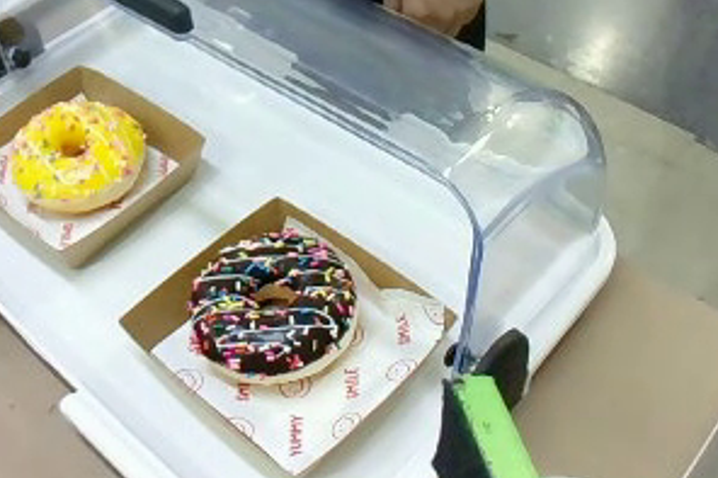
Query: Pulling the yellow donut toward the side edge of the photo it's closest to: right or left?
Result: left
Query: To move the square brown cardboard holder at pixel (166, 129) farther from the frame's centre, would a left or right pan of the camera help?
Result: right
